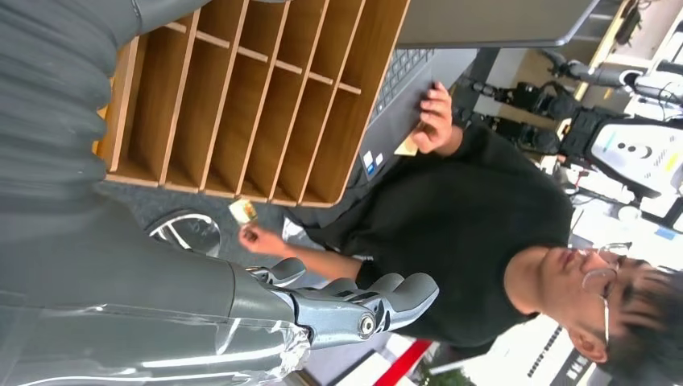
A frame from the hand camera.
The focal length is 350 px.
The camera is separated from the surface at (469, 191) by 0.716 m.
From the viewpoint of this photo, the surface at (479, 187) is 0.713 m away.
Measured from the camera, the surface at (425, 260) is 0.730 m away.
